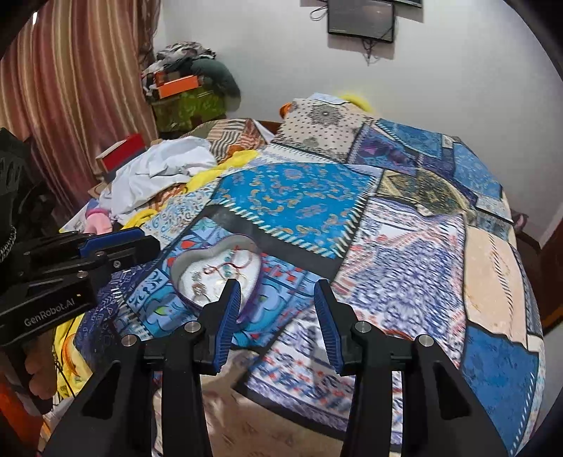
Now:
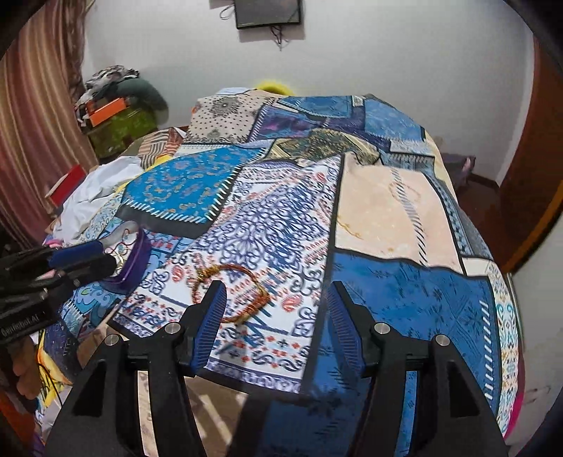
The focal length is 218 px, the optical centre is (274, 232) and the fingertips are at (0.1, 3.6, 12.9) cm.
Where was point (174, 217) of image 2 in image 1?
[291, 239]
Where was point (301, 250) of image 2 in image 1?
[448, 321]
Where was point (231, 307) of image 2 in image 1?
[394, 377]
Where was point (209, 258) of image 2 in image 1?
[371, 318]
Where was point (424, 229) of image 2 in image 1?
[513, 306]
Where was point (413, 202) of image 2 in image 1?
[505, 276]
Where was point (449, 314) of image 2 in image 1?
[516, 383]
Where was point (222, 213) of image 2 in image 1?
[352, 251]
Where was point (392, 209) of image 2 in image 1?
[494, 282]
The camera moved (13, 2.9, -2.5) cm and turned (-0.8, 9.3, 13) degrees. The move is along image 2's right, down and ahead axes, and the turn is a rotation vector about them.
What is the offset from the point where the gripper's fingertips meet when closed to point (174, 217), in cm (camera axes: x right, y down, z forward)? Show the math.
Match in image 1: (291, 239)
Lens distortion: too large to triangulate
Estimated depth ~ 30.5 cm
Right of the camera ~ -15.2 cm
Down from the camera ~ -2.4 cm
Offset = (right, down, depth) - fingertips = (-15.2, -2.4, 30.5) - (0.1, 3.6, 12.9) = (-15.3, -6.0, 17.6) cm
Would closing now pinch that exact spot? no
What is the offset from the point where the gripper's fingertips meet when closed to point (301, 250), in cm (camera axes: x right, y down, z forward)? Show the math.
Match in image 1: (448, 321)
Lens distortion: too large to triangulate
Estimated depth ~ 19.5 cm
Right of the camera = (x - centre x) * depth / focal length = (301 - 274) * 19.5 / 218 = 2.4 cm
Down from the camera = (y - centre y) * depth / focal length = (250 - 232) * 19.5 / 218 = 1.6 cm
Offset = (right, down, depth) - fingertips = (2.4, 1.6, 19.5) - (0.1, 3.6, 12.9) = (2.3, -2.0, 6.6) cm
Would closing now pinch that exact spot? no
